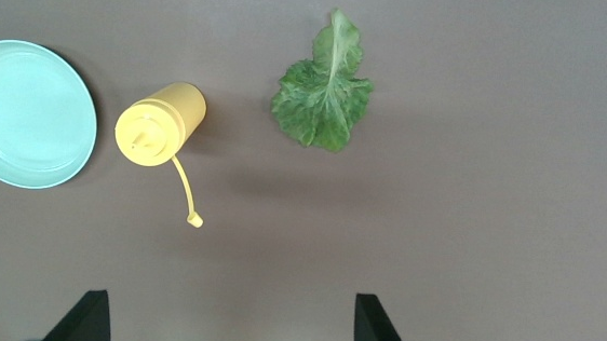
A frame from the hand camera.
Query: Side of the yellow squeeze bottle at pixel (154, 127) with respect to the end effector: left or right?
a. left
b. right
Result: a
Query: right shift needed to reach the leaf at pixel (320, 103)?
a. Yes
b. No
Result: a
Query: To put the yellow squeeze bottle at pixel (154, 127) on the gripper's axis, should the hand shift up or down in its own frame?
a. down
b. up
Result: b
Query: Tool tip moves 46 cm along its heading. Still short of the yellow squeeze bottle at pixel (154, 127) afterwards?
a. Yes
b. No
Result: b
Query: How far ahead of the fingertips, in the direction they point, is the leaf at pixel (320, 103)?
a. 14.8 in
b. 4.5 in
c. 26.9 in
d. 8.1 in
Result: a
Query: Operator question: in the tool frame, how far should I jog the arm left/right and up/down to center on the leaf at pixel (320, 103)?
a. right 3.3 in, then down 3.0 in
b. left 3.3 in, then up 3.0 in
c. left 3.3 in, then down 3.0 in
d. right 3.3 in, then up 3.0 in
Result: d
